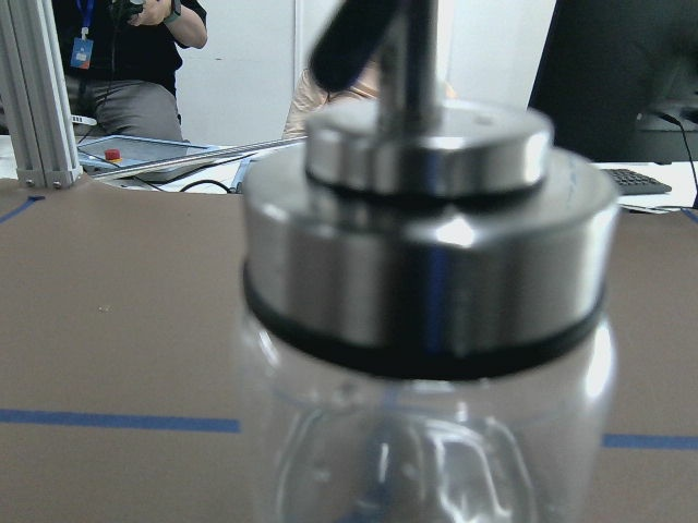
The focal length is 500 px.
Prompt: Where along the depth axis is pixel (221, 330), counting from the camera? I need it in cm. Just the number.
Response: 36.8

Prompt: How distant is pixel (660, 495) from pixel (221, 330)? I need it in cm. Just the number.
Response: 28.4

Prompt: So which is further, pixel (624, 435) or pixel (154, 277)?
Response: pixel (154, 277)

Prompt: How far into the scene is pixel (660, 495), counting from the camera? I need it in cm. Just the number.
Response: 25.5

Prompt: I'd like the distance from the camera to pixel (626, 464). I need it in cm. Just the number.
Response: 27.2

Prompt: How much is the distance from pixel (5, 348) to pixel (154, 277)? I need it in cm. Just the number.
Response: 12.5

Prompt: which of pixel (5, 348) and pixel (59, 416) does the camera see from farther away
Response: pixel (5, 348)

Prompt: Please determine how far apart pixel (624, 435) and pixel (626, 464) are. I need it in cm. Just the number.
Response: 2.4

